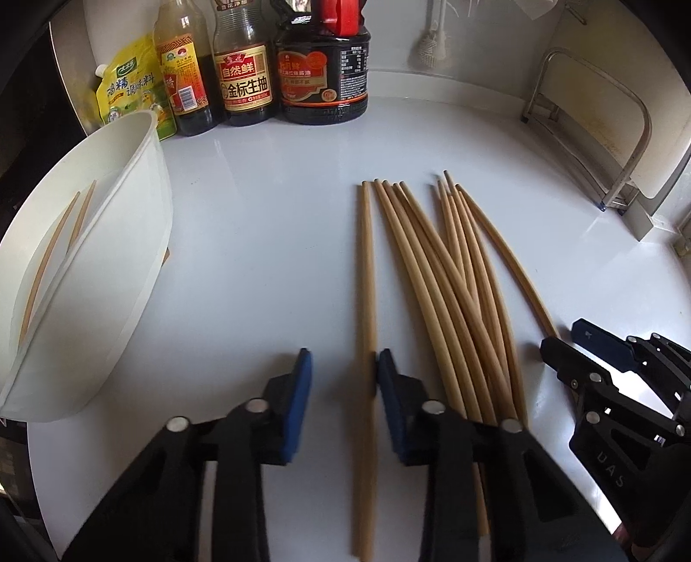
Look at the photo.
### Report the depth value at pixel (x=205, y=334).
5.2 inches

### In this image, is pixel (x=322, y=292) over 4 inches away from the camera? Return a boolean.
True

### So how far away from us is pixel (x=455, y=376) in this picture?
4.5 inches

